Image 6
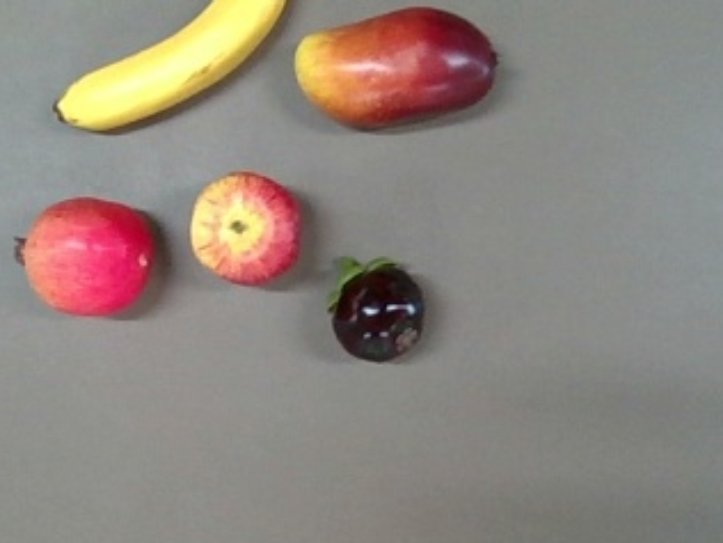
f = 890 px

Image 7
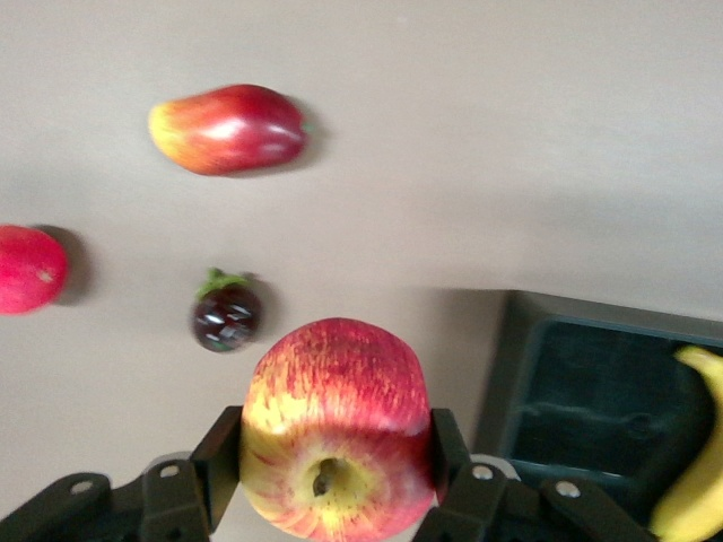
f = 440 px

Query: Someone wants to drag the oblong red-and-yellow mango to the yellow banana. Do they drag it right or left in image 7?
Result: right
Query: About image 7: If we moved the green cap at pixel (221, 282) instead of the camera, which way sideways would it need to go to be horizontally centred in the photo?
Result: right
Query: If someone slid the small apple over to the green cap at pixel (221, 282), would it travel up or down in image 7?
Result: up
